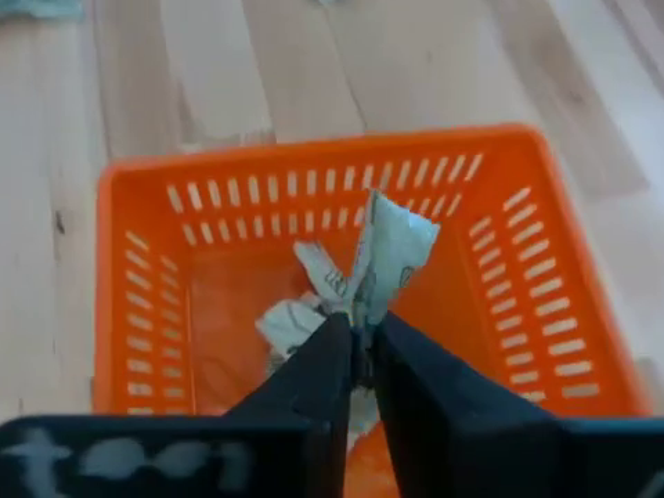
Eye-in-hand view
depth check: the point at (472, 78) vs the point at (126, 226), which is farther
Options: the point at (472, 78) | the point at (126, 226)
the point at (472, 78)
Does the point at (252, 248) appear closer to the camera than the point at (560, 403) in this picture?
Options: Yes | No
No
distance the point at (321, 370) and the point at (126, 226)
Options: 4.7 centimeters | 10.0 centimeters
10.0 centimeters
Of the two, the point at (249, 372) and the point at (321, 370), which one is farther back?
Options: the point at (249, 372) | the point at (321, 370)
the point at (249, 372)
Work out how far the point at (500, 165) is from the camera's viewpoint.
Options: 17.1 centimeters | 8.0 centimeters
17.1 centimeters
